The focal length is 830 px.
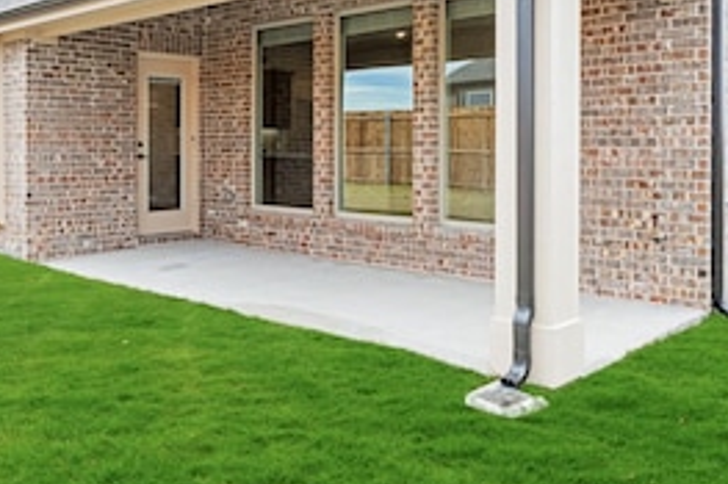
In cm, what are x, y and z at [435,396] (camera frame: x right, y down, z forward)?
(35, 78, 444)

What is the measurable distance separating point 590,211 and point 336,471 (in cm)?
394

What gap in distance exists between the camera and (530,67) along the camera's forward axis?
4.39 m

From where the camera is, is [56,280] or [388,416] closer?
[388,416]

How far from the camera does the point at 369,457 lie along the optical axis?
3.65m

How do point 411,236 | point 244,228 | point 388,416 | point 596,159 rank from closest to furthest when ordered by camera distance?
point 388,416 < point 596,159 < point 411,236 < point 244,228

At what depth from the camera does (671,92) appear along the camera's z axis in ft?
20.4

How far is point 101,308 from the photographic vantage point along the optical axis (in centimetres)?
638

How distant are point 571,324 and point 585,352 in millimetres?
522

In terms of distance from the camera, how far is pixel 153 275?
7.79 m

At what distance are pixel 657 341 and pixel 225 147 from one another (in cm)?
563

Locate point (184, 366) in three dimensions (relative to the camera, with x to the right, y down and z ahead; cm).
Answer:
(-107, 72, 492)

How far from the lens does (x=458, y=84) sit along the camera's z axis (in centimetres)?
738

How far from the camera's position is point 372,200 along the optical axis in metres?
8.21

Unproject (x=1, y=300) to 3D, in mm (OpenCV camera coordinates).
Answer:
(-2985, 469, 6667)

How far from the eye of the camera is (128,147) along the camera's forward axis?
9.26 meters

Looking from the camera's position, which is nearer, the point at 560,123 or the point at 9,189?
the point at 560,123

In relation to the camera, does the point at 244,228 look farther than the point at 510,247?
Yes

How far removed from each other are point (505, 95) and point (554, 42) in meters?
0.37

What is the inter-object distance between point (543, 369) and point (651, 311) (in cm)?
195

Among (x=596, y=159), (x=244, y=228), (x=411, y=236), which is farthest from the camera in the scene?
(x=244, y=228)

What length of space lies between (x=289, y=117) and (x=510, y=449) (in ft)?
19.1

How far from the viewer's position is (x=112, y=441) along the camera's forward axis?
12.3 ft
